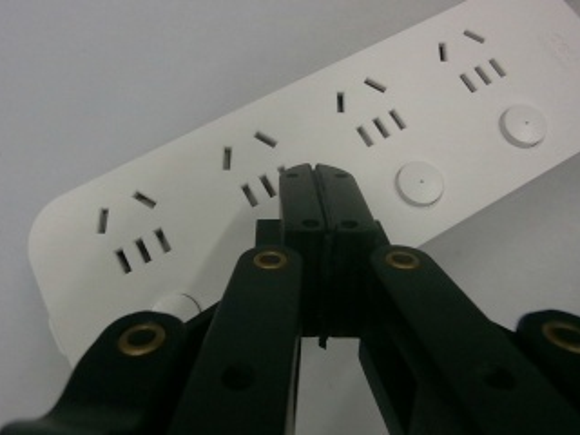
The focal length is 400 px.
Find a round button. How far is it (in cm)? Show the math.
Location: (419, 183)
Edge pixels: (396, 184), (443, 184)
Apparent size = 443 - 396 = 47 px
Physical size: about 1.5 cm
Depth = focal length * physical size / apparent size = 400 * 1.5 / 47 = 12.8 cm
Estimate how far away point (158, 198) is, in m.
0.121
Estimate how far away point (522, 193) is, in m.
0.158
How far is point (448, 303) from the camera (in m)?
0.063
